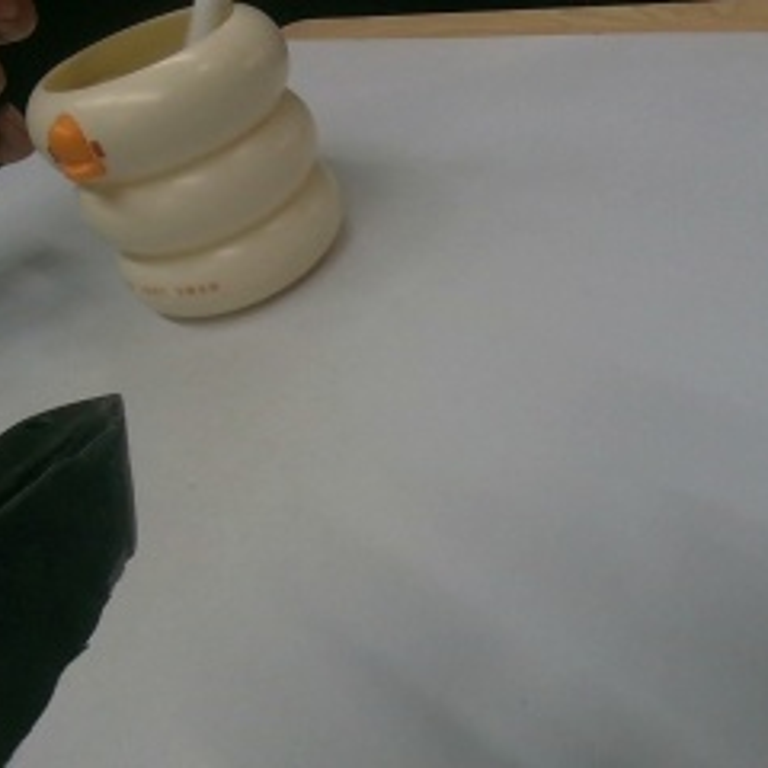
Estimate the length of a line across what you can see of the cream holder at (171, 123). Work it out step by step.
Physical size ~ 9.4 cm
Opposite edges: (81, 207), (312, 120)
Apparent size = sqrt((312 - 81)**2 + (207 - 120)**2) = 247 px
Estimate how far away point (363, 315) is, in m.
0.268
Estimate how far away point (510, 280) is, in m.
0.258
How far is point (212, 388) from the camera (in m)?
0.261
